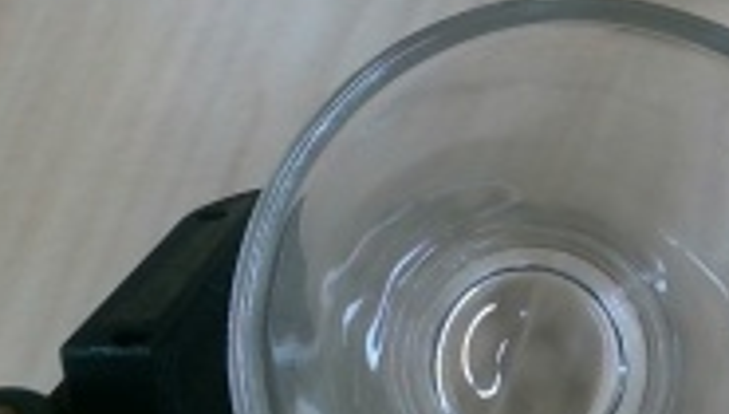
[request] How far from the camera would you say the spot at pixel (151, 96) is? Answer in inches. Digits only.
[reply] 9.3
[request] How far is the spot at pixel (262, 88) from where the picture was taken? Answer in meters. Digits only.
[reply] 0.231
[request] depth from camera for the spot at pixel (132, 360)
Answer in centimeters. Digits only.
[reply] 7.4
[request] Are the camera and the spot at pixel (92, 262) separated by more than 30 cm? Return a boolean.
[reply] false
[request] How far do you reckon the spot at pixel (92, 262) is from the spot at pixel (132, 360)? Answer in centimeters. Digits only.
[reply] 16.2
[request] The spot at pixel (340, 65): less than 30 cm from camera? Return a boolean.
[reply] true
